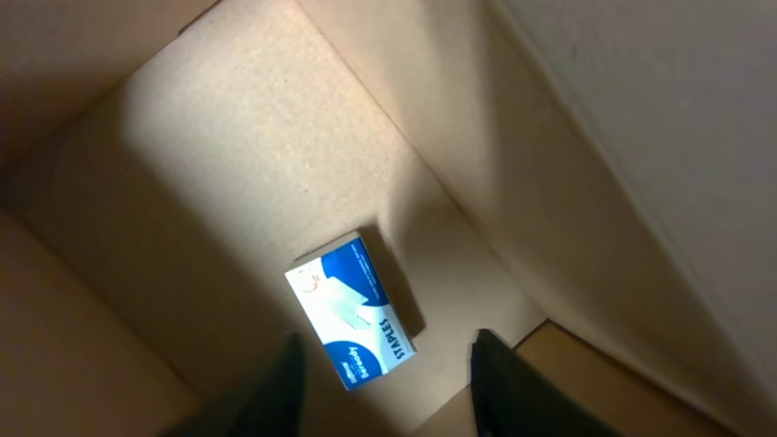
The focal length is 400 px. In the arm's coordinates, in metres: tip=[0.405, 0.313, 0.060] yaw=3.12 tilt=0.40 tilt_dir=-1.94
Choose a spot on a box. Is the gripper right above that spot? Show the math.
Box: pixel (333, 277)
Where the gripper would land: (366, 305)
Offset right in the image ≈ -0.011 m
Offset up in the image ≈ 0.011 m
Image right, in the arm's axes = (cos(yaw), sin(yaw)) = (cos(3.12), sin(3.12)) = (-1.000, 0.022)
Image up, in the arm's axes = (-sin(yaw), cos(yaw)) = (-0.022, -1.000)
Move = offset right × image right + offset up × image up = -0.011 × (-1.000, 0.022) + 0.011 × (-0.022, -1.000) = (0.011, -0.011) m
Goal = tip + move = (0.405, 0.313) + (0.011, -0.011) = (0.416, 0.302) m
Distance to move = √(0.011² + (-0.011)²) = 0.016 m
Lined up (within 0.02 m)? 0.016 < 0.02, so yes
